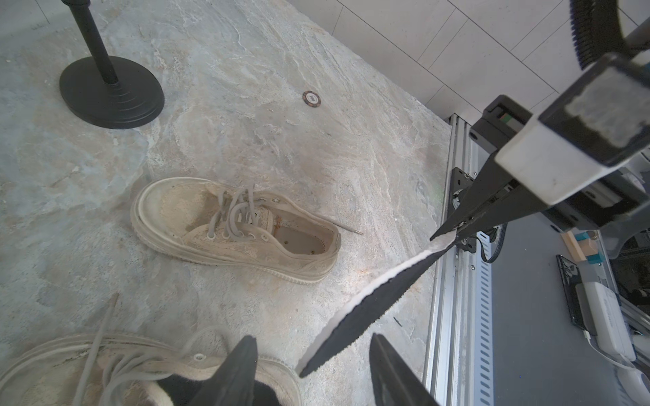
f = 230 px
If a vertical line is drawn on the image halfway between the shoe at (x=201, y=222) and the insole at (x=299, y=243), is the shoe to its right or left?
left
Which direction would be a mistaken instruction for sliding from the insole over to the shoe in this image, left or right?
right
